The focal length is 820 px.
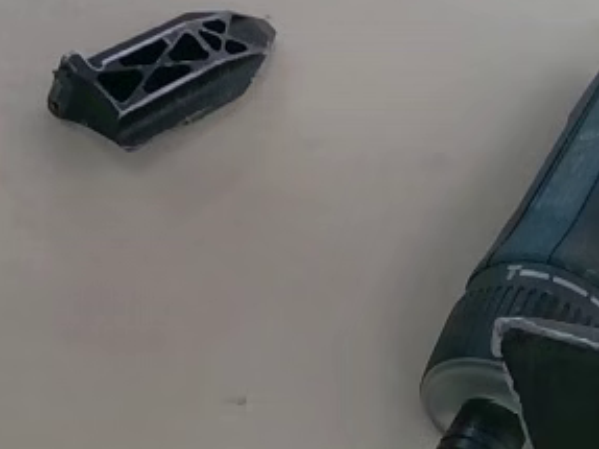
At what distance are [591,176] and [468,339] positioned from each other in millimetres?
60

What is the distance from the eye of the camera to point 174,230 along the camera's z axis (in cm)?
19.5

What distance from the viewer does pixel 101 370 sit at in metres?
0.17

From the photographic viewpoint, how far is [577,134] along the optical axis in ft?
0.76

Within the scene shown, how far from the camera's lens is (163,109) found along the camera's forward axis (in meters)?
0.20

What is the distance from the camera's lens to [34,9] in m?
0.22

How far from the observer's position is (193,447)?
0.17 metres

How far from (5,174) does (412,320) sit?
10.3cm

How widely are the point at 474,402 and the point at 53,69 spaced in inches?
5.21

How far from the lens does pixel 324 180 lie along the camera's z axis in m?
0.22

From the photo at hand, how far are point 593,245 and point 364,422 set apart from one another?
6.5 cm

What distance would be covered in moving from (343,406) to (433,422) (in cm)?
2.1

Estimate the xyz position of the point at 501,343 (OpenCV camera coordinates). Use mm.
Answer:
(26, 15, 108)

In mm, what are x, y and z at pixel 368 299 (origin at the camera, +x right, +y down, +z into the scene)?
(16, 19, 202)

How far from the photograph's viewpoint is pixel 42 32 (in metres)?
0.22

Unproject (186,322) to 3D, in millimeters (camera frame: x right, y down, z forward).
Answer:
(-25, 22, 182)

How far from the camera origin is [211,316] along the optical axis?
18.5 centimetres
